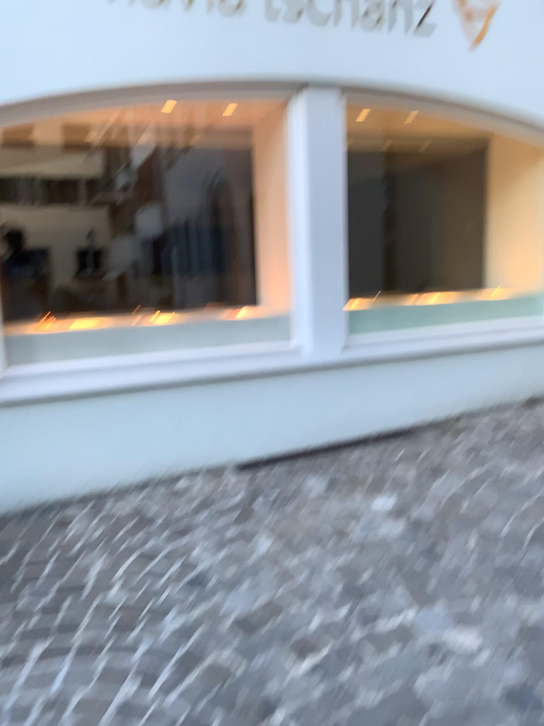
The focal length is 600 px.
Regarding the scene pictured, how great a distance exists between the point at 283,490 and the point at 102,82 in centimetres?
197

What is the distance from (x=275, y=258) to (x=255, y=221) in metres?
0.23

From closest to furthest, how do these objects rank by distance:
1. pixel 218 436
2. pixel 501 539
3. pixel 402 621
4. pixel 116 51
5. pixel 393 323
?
pixel 402 621 → pixel 501 539 → pixel 116 51 → pixel 218 436 → pixel 393 323

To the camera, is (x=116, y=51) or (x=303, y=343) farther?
(x=303, y=343)

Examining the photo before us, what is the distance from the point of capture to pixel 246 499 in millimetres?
2680

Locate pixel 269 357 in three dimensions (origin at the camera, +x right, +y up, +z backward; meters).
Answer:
(-0.01, -0.01, -3.12)

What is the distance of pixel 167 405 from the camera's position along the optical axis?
9.66 feet

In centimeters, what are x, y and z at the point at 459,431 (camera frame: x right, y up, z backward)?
(97, -39, -312)

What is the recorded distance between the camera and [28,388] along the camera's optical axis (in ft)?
8.89

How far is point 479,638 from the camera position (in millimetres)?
1691

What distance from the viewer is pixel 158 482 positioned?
2859 millimetres

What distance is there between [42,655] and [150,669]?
338 millimetres

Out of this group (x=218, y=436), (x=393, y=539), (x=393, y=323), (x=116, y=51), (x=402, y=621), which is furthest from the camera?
(x=393, y=323)

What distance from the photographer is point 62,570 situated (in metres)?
2.24

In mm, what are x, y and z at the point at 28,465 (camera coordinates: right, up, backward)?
(-1086, -493, -2703)

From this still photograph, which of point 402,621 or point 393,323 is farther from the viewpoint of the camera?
point 393,323

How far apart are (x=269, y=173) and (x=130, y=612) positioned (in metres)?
2.29

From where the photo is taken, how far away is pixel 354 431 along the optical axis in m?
3.26

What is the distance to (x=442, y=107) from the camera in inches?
131

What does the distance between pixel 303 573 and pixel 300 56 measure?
91.3 inches

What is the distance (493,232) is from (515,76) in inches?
40.4

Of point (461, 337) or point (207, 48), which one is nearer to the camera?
point (207, 48)

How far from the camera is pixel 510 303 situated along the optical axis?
349cm
